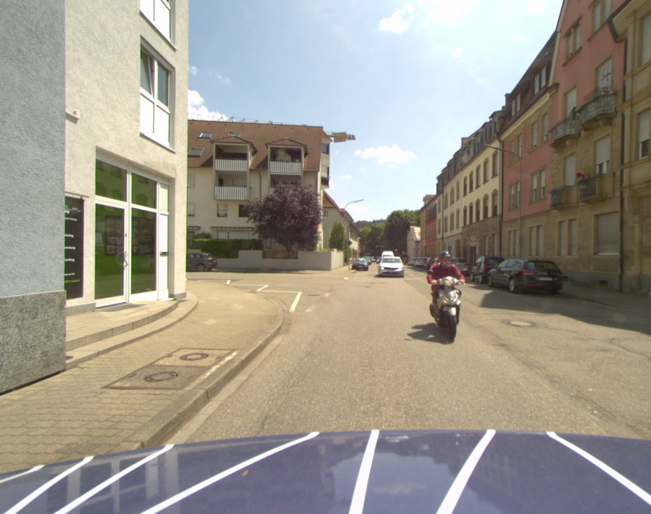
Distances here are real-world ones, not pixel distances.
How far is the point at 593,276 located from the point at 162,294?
662 inches

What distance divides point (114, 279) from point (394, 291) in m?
9.47

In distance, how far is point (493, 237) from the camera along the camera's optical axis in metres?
27.1

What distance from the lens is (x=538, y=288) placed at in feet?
39.2

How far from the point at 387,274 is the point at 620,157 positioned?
52.9ft

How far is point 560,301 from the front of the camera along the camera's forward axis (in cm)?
1107

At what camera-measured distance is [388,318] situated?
27.5 feet

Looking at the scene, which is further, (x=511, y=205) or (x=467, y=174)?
(x=467, y=174)

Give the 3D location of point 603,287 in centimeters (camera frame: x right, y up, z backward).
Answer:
(1201, -132, -1318)

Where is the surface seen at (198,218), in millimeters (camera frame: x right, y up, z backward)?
(-11744, 3678, -34695)

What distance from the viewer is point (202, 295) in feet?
43.7

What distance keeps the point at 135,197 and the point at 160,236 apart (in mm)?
1207

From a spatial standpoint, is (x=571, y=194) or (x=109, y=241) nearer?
(x=109, y=241)

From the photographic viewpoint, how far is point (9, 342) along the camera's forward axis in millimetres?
3873

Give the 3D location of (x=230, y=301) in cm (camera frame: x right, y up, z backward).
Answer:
(-297, -145, -1170)

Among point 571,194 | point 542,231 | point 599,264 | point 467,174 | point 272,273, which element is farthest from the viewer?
point 467,174

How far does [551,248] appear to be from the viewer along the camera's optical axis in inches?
692

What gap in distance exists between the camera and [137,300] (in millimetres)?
8793

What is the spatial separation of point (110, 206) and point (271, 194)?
85.7 feet

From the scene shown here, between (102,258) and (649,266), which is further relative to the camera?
(649,266)

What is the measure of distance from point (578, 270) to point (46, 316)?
735 inches

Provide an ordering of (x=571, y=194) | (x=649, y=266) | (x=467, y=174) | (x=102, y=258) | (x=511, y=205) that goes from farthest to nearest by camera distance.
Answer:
(x=467, y=174) → (x=511, y=205) → (x=571, y=194) → (x=649, y=266) → (x=102, y=258)

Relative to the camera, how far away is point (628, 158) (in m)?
11.3
